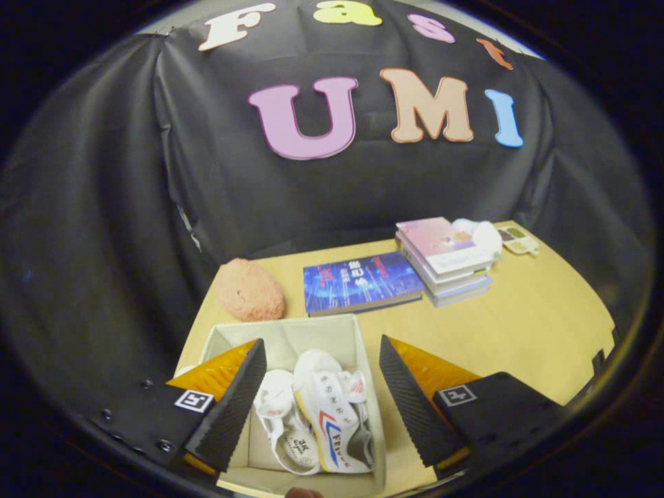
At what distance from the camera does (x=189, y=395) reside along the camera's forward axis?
5.5cm

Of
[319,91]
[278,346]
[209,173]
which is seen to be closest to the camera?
[278,346]

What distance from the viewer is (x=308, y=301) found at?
1.506 feet

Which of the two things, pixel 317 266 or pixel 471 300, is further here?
pixel 317 266

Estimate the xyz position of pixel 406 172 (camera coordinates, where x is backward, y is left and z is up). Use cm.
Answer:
(-67.9, -24.4, 28.9)

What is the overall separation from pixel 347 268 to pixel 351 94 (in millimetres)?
590

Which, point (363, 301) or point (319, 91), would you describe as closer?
point (363, 301)

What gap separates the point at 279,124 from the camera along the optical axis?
56.1 centimetres

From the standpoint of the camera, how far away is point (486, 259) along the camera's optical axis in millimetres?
428

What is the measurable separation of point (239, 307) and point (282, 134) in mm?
552

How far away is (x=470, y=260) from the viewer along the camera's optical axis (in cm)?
43.4

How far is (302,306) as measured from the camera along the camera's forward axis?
0.492 m

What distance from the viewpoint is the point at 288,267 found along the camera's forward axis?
0.638 metres

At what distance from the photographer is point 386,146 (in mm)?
631

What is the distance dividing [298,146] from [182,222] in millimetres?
469

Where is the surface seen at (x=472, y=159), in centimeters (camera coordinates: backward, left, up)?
(-66.0, -52.2, 38.5)

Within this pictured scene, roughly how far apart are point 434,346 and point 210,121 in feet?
2.887

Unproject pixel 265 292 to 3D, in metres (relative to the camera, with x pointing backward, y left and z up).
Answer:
(-0.444, 0.136, -0.103)

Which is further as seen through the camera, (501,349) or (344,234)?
(344,234)

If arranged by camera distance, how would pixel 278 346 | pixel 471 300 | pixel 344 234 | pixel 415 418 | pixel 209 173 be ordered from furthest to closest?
pixel 344 234 > pixel 209 173 > pixel 471 300 > pixel 278 346 > pixel 415 418

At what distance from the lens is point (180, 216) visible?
0.627 metres

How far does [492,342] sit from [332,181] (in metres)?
0.654

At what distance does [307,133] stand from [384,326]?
620 mm
